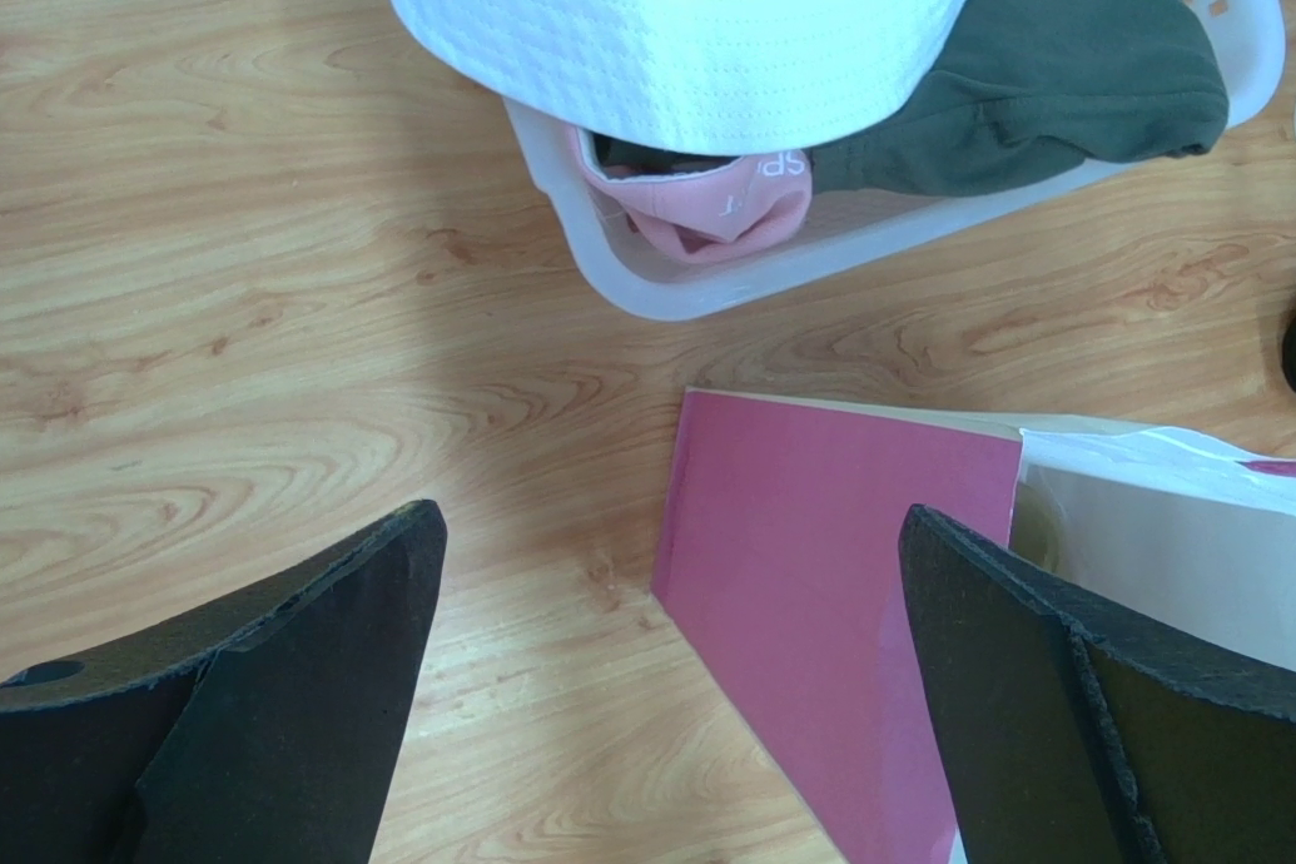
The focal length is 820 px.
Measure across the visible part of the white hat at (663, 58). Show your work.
True size ≈ 17.9 cm
Opposite edges: (441, 58), (936, 58)
Apparent size = 936 - 441 = 495 px
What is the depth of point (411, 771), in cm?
39.4
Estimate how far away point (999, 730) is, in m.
0.10
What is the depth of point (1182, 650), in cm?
8.3
